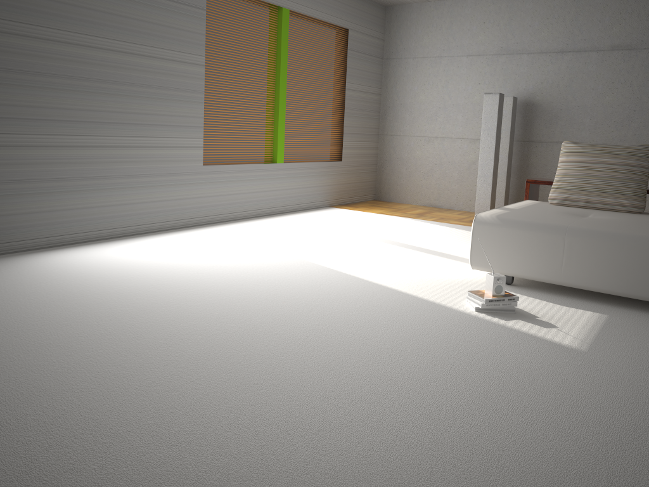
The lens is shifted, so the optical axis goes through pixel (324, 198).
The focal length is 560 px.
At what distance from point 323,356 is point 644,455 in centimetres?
138

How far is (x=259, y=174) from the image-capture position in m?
6.91

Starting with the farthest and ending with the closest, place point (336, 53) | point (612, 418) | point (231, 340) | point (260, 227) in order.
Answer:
point (336, 53) → point (260, 227) → point (231, 340) → point (612, 418)

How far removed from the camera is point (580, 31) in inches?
292

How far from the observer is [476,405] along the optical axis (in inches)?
91.4

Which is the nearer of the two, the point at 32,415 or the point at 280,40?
the point at 32,415

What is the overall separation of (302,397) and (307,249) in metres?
2.91

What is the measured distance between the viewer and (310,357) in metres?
2.74

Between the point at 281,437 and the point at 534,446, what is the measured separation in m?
0.92

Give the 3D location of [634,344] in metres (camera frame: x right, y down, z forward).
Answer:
(1.73, 0.81, 3.13)

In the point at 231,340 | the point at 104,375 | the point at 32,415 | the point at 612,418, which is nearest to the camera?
the point at 32,415

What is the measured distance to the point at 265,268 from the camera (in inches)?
175

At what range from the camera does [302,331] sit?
10.1 feet

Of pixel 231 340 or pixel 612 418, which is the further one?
pixel 231 340

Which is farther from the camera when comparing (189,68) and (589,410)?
(189,68)

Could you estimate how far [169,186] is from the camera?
5778 millimetres

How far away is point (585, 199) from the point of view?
5.00 meters

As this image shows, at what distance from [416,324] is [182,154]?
350 cm

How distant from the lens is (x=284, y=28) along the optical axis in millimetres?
7013

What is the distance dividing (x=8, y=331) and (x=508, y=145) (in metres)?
6.53

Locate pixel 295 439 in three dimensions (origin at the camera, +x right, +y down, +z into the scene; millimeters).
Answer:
(-103, 860, 2000)

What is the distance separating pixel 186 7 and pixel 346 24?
302cm

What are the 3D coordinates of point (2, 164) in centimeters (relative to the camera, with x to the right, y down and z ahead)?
(-253, -27, 439)
